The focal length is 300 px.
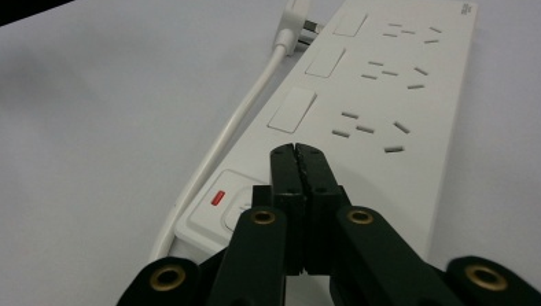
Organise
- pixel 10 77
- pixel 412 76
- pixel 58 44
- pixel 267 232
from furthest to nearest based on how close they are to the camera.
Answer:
pixel 58 44 → pixel 10 77 → pixel 412 76 → pixel 267 232

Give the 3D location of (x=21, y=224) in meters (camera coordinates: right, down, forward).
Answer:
(-0.127, 0.037, 0.151)

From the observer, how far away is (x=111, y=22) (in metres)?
0.298

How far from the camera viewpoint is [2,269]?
0.136 metres

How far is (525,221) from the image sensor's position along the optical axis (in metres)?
0.123

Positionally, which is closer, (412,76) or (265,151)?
(265,151)

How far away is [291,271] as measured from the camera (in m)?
0.072

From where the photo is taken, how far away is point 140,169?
0.544ft

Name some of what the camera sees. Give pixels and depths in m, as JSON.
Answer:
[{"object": "switch", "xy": [227, 205], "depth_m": 0.114}]

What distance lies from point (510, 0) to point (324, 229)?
0.281 meters

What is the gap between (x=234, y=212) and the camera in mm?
111

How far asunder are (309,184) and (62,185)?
15.4 centimetres

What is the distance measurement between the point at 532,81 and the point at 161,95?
233mm

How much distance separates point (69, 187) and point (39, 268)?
4.5 cm

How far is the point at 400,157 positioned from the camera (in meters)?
0.121

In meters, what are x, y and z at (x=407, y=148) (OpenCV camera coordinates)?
(0.057, -0.002, 0.124)

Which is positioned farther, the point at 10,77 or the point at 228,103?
the point at 10,77

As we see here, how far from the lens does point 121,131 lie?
0.619ft
